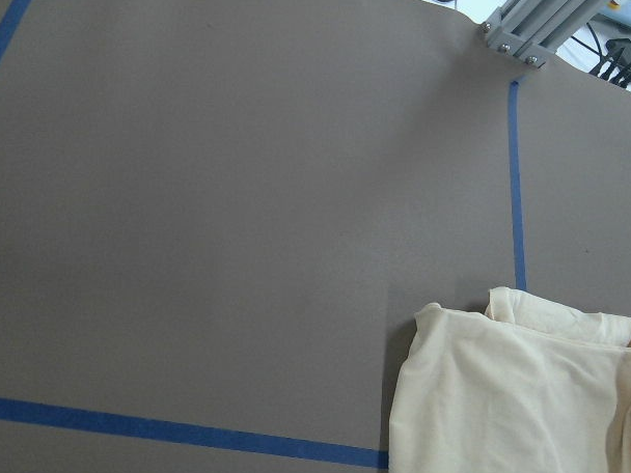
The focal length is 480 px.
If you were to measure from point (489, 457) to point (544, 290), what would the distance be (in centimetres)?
14.5

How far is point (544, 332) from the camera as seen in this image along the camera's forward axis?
1.200 feet

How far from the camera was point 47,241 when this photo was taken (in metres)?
0.275

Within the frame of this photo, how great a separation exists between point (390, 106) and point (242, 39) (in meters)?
0.129

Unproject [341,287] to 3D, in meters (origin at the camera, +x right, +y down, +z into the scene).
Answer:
(0.018, 0.035, 0.327)

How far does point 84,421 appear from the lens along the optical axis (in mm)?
250

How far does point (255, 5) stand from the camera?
39.0 centimetres

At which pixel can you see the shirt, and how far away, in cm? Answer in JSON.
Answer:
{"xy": [509, 405], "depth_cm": 33.3}

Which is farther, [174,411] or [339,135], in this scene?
[339,135]

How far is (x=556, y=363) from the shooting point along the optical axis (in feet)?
1.181

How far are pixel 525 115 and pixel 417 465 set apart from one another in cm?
32.9

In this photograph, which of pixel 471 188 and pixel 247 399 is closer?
pixel 247 399

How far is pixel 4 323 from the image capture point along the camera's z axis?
254 mm

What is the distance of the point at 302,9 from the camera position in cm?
40.5

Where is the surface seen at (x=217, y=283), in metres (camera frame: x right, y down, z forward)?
(-0.061, 0.029, 0.299)

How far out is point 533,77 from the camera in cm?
47.7

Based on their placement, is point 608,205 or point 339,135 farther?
point 608,205

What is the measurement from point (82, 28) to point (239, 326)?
0.229 metres
